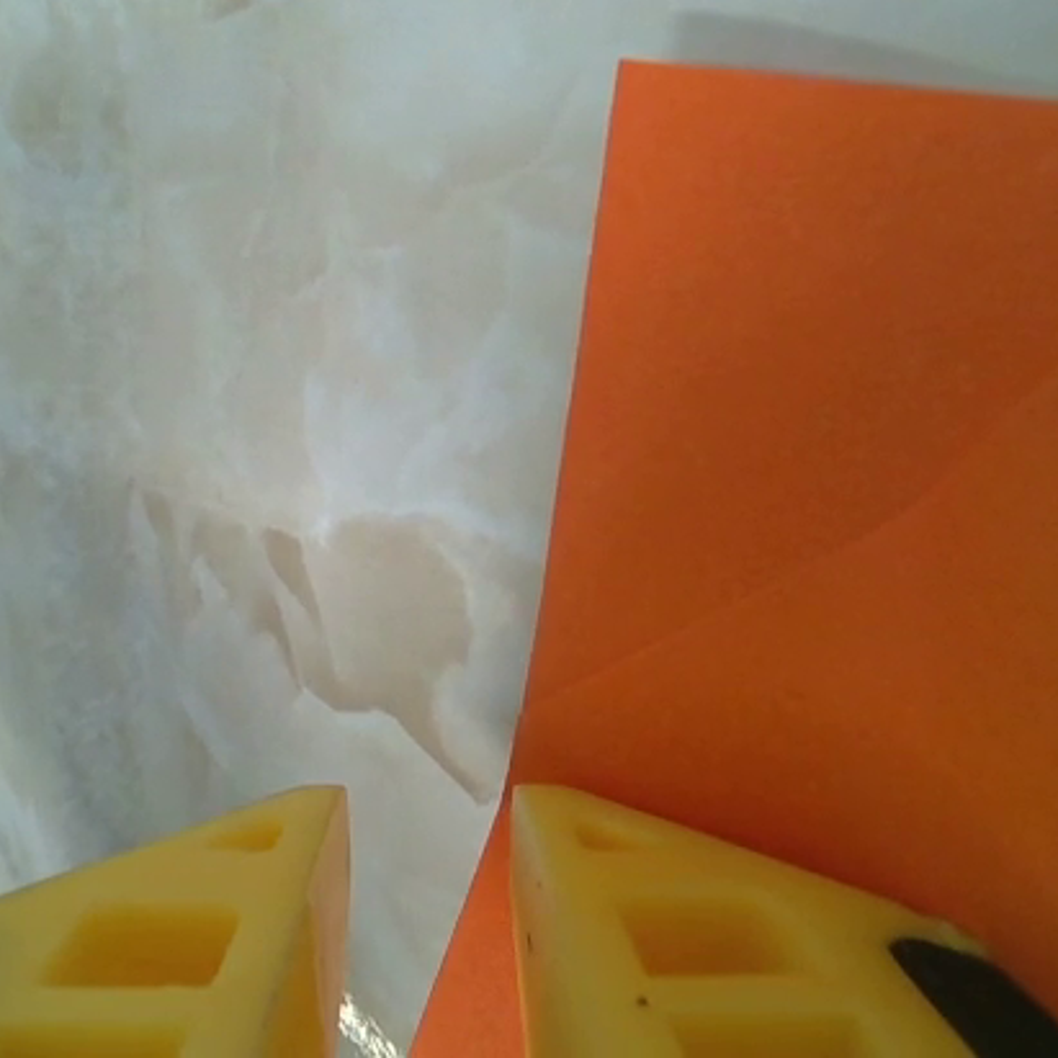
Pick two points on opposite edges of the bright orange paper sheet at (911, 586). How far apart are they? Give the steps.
True size ~ 5.3 cm
Endpoints: (882, 891), (960, 97)
Size in pixels = sqrt((960 - 882)**2 + (891 - 97)**2) = 798 px
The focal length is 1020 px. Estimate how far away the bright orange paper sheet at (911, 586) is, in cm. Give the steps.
Distance from the camera = focal length * true size / size in pixels = 1020 * 5.3 / 798 = 6.8 cm
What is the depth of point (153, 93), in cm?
13.9
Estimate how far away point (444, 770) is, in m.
0.110
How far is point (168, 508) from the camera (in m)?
0.153
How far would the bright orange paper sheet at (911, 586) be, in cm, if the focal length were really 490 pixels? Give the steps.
Distance from the camera = focal length * true size / size in pixels = 490 * 5.3 / 798 = 3.3 cm
